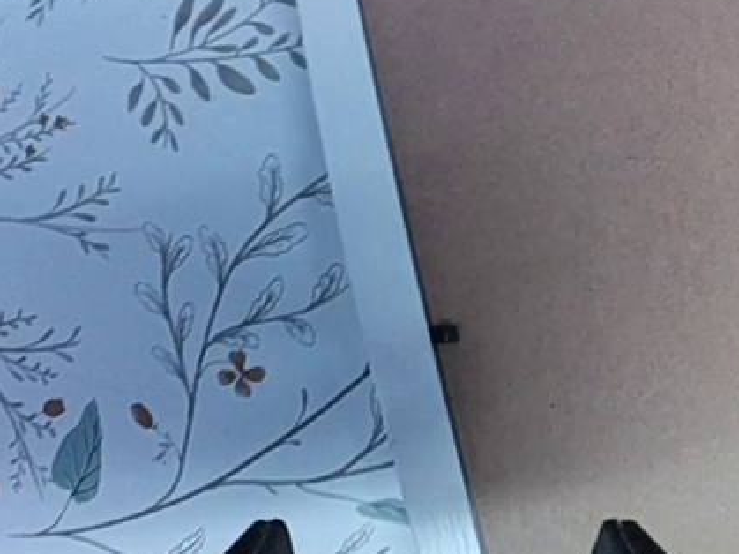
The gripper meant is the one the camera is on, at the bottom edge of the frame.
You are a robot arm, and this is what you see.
### For the small black clip at (445, 334), give the up-or-down offset from the gripper's boresight in the wrist image. Report lengths in mm. Positive means down.
-6

### Compute the distance along the gripper's forward axis from the finger tips to the small black clip at (445, 334). Report lengths in mm.
60

